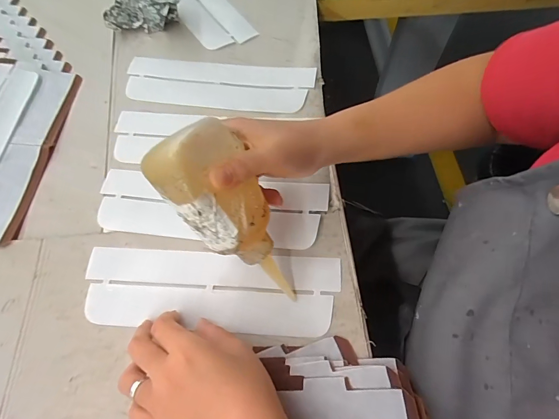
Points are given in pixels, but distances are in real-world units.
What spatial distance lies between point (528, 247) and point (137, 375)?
0.839 feet

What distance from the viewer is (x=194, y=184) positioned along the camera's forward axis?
0.744ft

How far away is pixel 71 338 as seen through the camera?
0.964 feet

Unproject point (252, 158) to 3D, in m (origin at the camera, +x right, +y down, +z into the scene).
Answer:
(-0.019, -0.036, 0.246)

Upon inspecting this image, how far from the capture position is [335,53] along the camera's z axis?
4.750 feet

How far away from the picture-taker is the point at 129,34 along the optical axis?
1.489 ft

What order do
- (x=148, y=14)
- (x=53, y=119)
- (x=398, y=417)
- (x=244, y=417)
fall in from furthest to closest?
(x=148, y=14) → (x=53, y=119) → (x=398, y=417) → (x=244, y=417)

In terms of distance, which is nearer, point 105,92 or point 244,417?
point 244,417

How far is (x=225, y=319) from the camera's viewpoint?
0.30 metres

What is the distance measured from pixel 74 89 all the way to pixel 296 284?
0.35 meters

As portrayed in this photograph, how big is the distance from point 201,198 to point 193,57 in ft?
0.94

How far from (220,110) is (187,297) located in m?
0.21

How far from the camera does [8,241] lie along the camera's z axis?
0.33m

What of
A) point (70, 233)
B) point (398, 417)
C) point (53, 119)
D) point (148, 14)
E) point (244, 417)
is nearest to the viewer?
point (244, 417)

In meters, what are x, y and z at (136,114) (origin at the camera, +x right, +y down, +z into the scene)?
(-0.166, -0.110, 0.401)

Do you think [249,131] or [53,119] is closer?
[249,131]

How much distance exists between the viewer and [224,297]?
0.31 metres

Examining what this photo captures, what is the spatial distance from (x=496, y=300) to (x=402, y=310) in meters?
0.21

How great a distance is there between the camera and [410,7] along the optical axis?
0.50 m

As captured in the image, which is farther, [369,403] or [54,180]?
[54,180]

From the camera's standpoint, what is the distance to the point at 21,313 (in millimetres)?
305

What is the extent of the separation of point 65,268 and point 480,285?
338 mm

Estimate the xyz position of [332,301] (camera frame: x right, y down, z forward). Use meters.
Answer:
(0.046, 0.080, 0.298)
